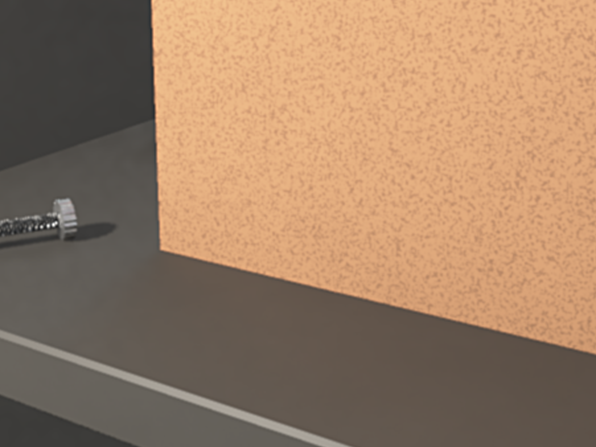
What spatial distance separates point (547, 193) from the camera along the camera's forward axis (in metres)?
0.434

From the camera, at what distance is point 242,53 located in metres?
0.486

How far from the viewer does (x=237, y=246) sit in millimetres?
518

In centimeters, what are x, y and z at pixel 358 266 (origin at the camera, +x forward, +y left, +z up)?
(48.7, -2.5, -1.8)

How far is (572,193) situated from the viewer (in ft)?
1.409

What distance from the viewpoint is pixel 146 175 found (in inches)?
25.57

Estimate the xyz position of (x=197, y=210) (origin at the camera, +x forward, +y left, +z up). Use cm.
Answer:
(52.4, 4.5, 0.6)

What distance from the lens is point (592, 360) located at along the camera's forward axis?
0.438 metres

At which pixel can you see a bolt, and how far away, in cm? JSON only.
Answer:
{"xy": [29, 225], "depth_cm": 54.1}

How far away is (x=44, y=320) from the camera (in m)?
0.467

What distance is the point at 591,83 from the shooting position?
414 mm
